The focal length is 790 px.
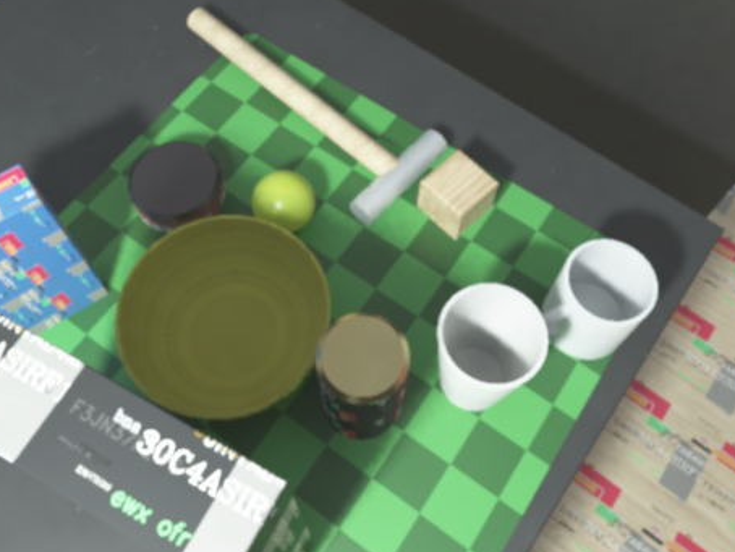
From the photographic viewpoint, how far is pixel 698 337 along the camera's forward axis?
139.2cm

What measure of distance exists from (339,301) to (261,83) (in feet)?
0.81

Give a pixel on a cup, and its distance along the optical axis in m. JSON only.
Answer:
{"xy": [488, 345], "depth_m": 0.672}

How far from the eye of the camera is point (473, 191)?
2.271 feet

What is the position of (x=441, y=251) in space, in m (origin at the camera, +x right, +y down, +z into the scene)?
(0.068, -0.023, 0.723)

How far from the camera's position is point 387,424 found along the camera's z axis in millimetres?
635

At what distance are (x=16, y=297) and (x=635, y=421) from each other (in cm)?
103.5

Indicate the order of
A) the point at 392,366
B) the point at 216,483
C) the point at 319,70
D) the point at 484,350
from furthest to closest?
the point at 319,70
the point at 484,350
the point at 392,366
the point at 216,483

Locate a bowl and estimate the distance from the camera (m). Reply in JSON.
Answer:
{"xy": [222, 318], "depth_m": 0.691}

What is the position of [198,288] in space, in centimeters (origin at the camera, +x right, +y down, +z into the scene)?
(-14.9, 1.1, 69.5)

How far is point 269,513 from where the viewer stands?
0.36 m

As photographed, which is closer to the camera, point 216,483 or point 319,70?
point 216,483

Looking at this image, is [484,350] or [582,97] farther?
[582,97]

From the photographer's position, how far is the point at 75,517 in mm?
632

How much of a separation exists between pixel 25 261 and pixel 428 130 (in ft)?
1.24

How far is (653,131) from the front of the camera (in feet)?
3.51

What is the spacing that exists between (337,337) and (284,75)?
1.071 ft

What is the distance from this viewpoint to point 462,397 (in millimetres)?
625

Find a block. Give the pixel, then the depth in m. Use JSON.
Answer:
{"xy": [457, 195], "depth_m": 0.691}

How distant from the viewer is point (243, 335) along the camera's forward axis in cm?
68.5

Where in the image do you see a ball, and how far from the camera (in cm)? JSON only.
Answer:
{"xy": [284, 199], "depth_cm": 68.1}
